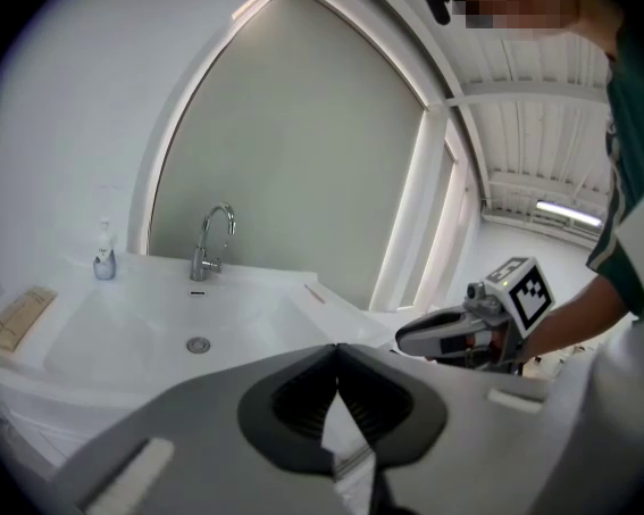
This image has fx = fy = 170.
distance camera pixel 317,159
~0.83 m
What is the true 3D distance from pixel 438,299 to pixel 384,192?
~2.35 m
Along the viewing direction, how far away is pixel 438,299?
~2.52 m
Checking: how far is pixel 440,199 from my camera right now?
~1.81 m
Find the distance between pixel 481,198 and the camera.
~2.51 m
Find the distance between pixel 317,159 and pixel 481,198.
~3.63 m
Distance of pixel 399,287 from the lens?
~1.36 m
